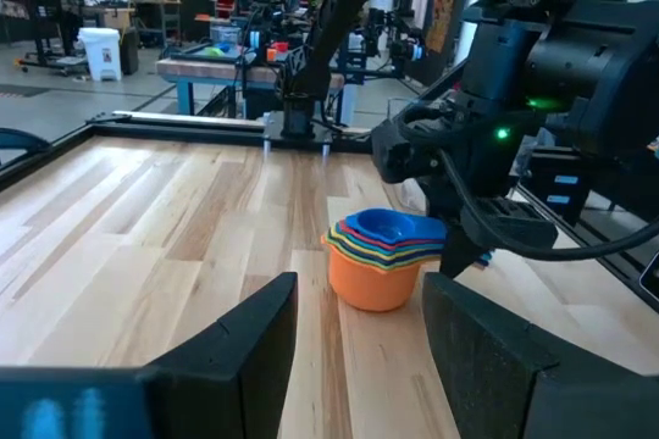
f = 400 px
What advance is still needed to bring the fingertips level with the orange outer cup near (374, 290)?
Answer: Approximately 0.203 m.
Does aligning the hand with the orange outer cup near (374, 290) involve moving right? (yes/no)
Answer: Yes.
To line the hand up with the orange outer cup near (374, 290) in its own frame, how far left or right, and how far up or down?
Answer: 0.027 m right, 0.115 m down.
